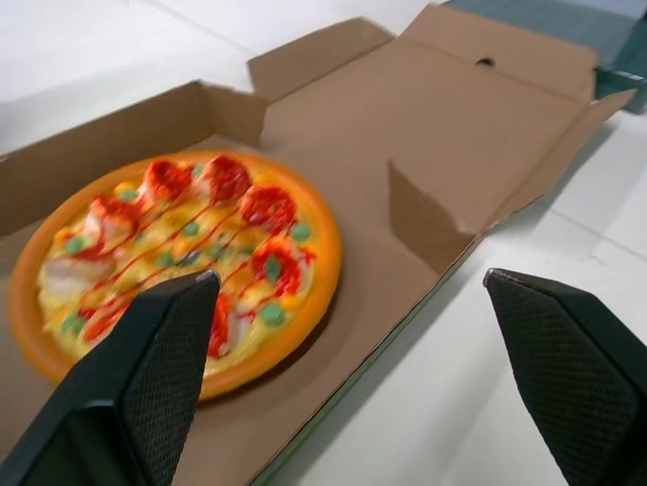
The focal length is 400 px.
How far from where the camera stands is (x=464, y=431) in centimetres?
17.0

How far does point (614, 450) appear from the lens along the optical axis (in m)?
0.061

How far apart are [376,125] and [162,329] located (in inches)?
11.38

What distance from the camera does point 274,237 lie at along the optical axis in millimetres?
218

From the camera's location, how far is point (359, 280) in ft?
0.742

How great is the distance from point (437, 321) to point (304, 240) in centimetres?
8.2

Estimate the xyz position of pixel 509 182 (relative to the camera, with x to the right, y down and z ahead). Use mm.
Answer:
(132, -44, 281)

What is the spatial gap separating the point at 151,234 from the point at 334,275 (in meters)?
0.104

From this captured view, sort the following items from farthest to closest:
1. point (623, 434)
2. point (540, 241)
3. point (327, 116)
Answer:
point (327, 116) > point (540, 241) > point (623, 434)

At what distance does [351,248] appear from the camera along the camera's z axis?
24.2 cm

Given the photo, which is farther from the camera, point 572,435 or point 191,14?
point 191,14

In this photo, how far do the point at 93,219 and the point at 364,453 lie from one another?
182 millimetres

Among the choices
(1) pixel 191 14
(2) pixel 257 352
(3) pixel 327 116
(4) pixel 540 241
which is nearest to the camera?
(2) pixel 257 352

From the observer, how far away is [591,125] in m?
0.287

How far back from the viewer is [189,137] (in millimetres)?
298

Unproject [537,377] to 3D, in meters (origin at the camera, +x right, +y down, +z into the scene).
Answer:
(0.044, 0.027, 0.081)

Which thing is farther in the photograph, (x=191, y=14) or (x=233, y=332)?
(x=191, y=14)

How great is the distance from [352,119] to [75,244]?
222mm

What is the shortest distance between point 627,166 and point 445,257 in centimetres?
19.0

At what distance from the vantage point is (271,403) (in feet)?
0.589

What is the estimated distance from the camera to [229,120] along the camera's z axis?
0.298m

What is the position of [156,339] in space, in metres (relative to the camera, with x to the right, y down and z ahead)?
(-0.028, 0.016, 0.065)

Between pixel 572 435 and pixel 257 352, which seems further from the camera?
pixel 257 352
